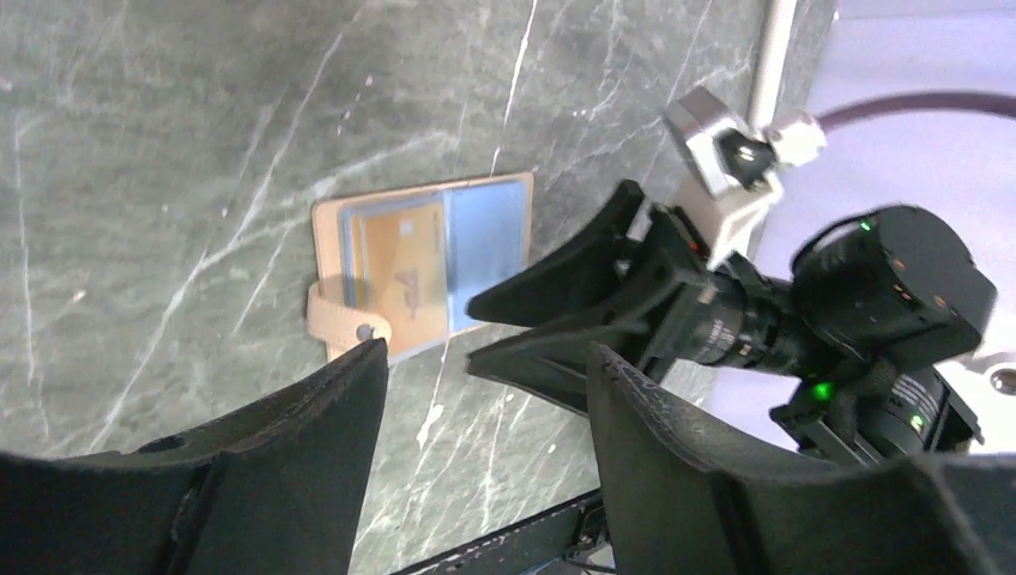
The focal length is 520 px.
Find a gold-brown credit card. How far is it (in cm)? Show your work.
Pixel: (400, 236)
Edge pixels: (396, 210), (404, 350)
Size in pixels = √((404 − 396)² + (350 − 210)²) = 140 px
True size ≈ 8.5 cm
Depth = focal length × true size / size in pixels = 520 × 8.5 / 140 = 31.6 cm
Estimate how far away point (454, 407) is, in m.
0.379
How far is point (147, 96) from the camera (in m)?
0.197
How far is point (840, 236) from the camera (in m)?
0.252
